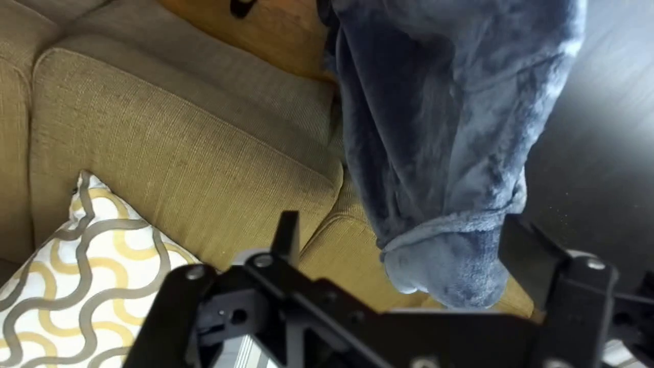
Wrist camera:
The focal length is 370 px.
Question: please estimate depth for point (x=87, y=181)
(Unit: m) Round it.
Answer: 0.70

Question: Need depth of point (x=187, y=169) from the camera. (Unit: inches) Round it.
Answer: 27

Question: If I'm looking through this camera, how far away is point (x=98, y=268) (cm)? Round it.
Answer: 70

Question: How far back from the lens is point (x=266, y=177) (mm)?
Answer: 712

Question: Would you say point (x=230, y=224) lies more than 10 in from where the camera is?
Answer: yes

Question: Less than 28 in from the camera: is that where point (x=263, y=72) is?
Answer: no

